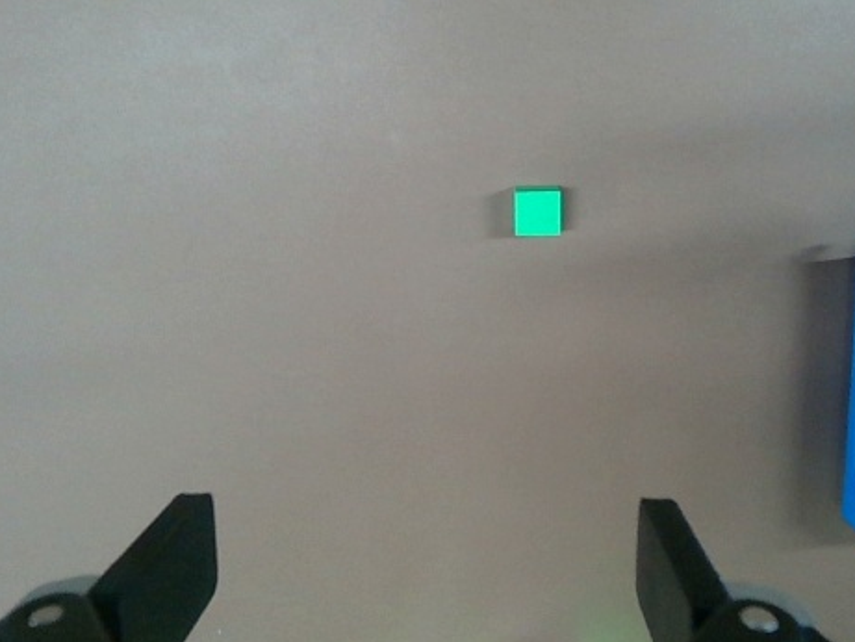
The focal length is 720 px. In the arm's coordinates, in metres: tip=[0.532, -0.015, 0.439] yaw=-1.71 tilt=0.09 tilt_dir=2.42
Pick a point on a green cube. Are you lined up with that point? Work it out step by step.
Green cube: at (535, 205)
Where the gripper would land: (486, 262)
Offset right in the image ≈ 0.041 m
Offset up in the image ≈ 0.049 m
Image right, in the arm's axes = (cos(yaw), sin(yaw)) = (cos(-1.71), sin(-1.71)) = (-0.139, -0.990)
Image up, in the arm's axes = (-sin(yaw), cos(yaw)) = (0.990, -0.139)
Move = offset right * image right + offset up * image up = 0.041 * (-0.139, -0.990) + 0.049 * (0.990, -0.139) = (0.043, -0.047) m
New position = tip + move = (0.532, -0.015) + (0.043, -0.047) = (0.575, -0.062) m
Length of the move = sqrt(0.043^2 + (-0.047)^2) = 0.064 m
Lined up (within 0.02 m)? 0.064 >= 0.02, so no
